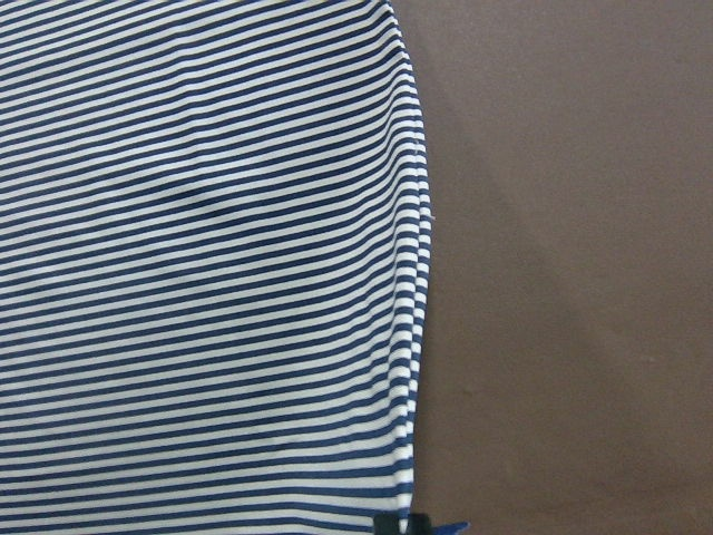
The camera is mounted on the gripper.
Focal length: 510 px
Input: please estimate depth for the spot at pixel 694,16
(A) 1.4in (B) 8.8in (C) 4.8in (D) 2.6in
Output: B
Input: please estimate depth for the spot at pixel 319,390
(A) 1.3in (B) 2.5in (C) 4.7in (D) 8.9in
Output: D
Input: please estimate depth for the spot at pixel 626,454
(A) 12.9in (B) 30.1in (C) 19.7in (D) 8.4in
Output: D
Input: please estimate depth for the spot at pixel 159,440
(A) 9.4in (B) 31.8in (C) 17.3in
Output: A
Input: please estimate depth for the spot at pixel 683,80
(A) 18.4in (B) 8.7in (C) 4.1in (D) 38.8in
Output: B
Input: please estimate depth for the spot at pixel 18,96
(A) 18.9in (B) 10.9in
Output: B
